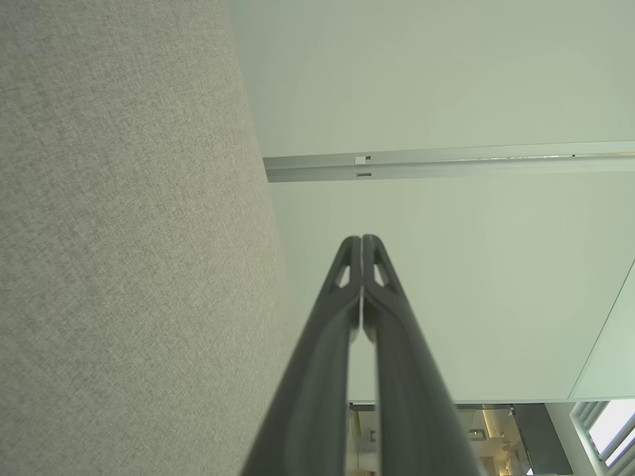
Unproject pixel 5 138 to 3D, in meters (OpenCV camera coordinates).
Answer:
(-0.127, -0.041, 0.136)

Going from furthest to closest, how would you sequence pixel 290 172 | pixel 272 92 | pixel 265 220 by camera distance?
pixel 290 172
pixel 272 92
pixel 265 220

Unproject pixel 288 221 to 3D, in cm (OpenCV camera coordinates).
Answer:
(-7.5, -4.7, 86.7)

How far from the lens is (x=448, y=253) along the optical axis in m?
0.82

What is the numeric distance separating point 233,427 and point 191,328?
0.13 meters

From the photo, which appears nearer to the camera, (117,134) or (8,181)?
(8,181)

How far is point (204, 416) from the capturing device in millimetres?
271

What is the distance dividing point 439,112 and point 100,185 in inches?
24.63

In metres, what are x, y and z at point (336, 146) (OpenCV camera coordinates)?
(0.045, -0.209, 0.720)

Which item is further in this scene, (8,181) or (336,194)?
(336,194)

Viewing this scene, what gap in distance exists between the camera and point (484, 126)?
62.4 centimetres

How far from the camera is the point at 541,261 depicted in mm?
783

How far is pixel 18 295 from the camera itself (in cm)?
14.3

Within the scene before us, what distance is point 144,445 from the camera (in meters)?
0.21

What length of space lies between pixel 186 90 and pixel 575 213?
84.3cm

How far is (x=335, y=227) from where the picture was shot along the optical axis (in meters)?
0.85

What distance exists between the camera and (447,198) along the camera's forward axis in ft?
2.41

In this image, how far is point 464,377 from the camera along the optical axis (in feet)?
3.55

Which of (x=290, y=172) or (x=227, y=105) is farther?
(x=290, y=172)

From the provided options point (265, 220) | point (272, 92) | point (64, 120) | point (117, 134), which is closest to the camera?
point (64, 120)

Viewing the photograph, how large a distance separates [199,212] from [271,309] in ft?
0.64

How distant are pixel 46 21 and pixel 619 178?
3.066 feet

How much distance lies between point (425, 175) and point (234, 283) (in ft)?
1.75
